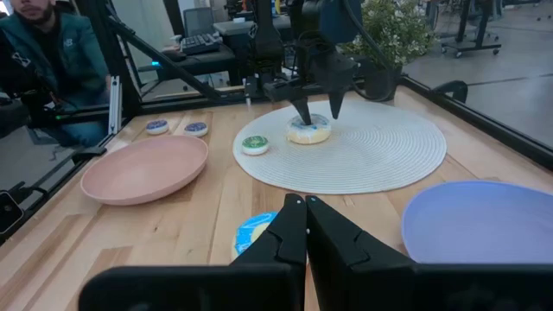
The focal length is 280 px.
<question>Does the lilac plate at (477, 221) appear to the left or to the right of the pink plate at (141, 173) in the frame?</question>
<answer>right</answer>
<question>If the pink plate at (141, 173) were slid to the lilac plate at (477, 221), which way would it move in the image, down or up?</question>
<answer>down</answer>
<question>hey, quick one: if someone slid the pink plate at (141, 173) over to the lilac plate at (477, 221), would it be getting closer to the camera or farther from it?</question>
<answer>closer</answer>
